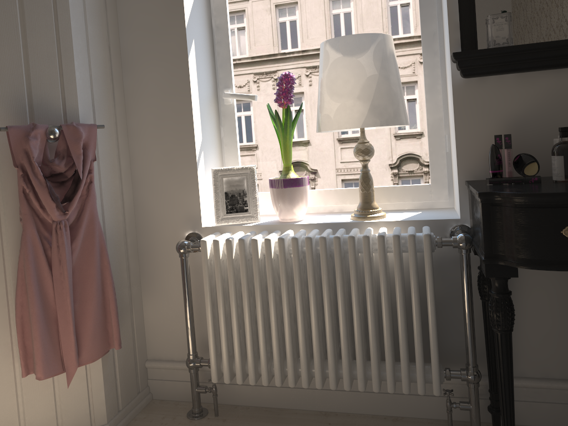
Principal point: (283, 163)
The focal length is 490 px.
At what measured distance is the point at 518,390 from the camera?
1626 mm

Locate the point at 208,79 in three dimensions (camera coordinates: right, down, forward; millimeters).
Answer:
(-317, -355, 2050)

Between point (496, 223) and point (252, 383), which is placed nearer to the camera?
point (496, 223)

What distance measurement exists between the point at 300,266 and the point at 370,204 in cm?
35

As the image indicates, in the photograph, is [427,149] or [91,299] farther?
[427,149]

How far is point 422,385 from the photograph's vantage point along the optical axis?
5.10 feet

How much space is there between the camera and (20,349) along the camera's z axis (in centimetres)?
154

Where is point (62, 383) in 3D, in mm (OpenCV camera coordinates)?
(-748, 744, 1656)

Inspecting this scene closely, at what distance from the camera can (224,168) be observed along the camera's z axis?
6.32 feet

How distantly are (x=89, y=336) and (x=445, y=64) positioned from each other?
1624 mm

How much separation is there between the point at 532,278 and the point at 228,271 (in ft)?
3.33

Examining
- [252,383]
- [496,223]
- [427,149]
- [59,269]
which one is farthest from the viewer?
[427,149]

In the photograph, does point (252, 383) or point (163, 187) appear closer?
point (252, 383)

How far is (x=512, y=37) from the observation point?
1.54 metres

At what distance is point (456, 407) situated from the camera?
5.22 ft

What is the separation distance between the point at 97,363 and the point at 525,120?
167 cm

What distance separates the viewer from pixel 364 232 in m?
1.64

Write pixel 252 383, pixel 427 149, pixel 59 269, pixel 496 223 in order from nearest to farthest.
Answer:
pixel 496 223 < pixel 59 269 < pixel 252 383 < pixel 427 149

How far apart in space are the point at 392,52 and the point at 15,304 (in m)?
1.49

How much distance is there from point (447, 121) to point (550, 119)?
1.31 ft

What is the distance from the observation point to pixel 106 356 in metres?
1.74

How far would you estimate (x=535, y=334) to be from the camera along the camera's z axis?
1.61 metres

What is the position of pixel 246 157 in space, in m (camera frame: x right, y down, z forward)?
(-0.16, -0.03, 2.11)
